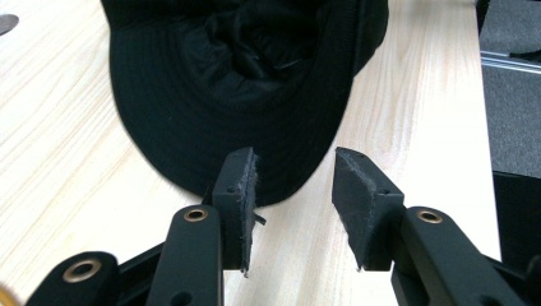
Depth estimate for the brim at x=211, y=128, please. Report lengths in cm. A rough figure will do. Write numbers in words. Twenty-two centimetres.
Compute the depth of point x=246, y=75 in camera coordinates. Report lengths in cm. A rough figure will do. Write numbers in words. Twenty-five centimetres.
Guess how far point x=246, y=140 is from the lens. Report lengths in cm. A rough figure will do. Write numbers in words. Twenty-one centimetres.
Assess if point x=212, y=65 is at a larger distance from the camera than point x=456, y=145. Yes.
